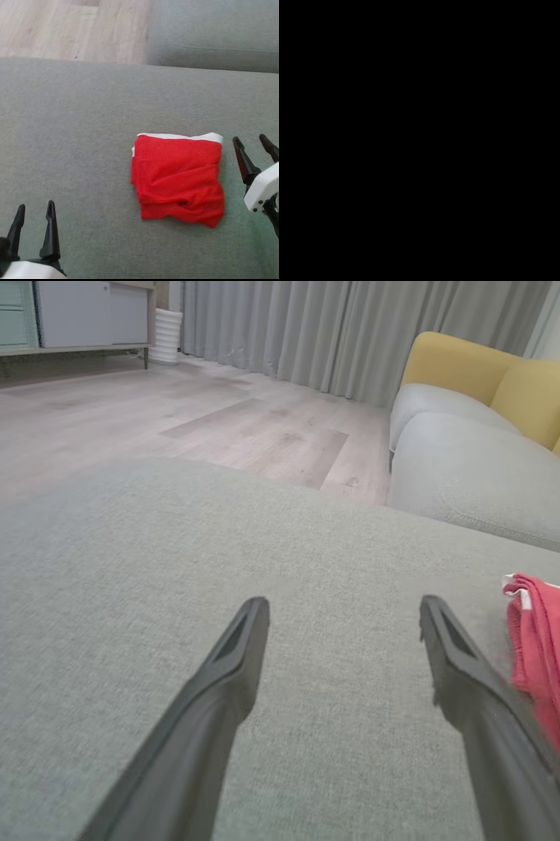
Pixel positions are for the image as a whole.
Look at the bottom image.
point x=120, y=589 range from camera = 0.9 feet.
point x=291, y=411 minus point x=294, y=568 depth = 7.5 feet.
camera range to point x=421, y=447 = 3.4 feet.
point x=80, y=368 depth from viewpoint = 8.1 feet.
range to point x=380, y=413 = 10.4 feet.
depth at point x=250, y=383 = 10.3 feet.
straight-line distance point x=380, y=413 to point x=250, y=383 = 3.5 feet.
